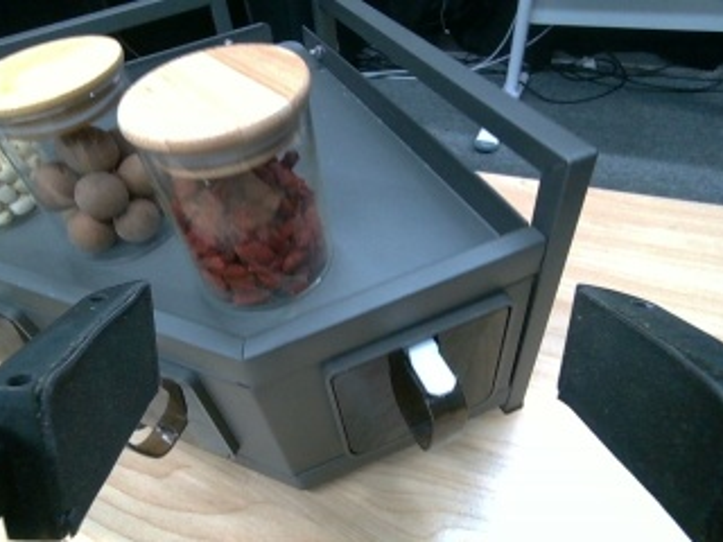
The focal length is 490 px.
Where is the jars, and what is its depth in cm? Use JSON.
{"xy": [233, 170], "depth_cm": 15.3}
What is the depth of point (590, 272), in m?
0.34
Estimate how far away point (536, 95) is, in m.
1.70
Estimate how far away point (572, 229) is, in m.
0.18
